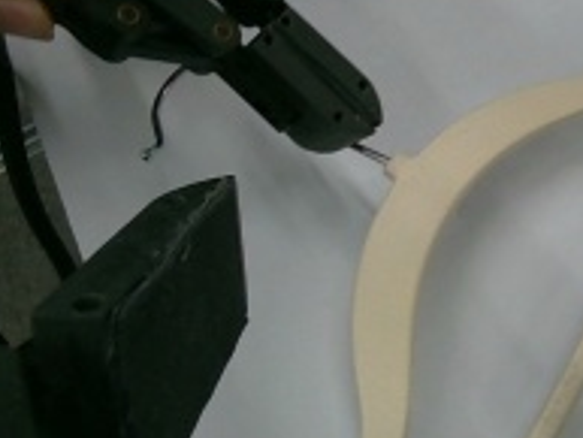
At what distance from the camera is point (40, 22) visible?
0.557 ft

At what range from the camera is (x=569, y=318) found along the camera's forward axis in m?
0.170

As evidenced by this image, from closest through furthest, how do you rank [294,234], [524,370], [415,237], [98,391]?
[98,391], [524,370], [415,237], [294,234]

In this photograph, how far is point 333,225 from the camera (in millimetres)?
214

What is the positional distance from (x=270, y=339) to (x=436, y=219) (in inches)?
2.34

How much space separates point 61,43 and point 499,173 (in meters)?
0.217

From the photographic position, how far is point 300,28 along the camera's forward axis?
0.182 meters

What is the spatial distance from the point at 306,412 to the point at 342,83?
0.293 feet

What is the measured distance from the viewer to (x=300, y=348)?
0.193m

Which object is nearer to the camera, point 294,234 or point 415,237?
point 415,237

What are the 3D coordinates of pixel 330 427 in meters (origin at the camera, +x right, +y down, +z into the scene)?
(0.011, 0.054, 0.177)

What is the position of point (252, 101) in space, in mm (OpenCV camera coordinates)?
(-10, -33, 188)

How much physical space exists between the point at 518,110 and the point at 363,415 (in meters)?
0.105

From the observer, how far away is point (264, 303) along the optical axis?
20.6 cm

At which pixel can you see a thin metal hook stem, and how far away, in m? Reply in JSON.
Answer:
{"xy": [376, 155], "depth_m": 0.215}

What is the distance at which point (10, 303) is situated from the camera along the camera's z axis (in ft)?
3.926

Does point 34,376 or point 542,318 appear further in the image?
point 542,318

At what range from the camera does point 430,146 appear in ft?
0.669
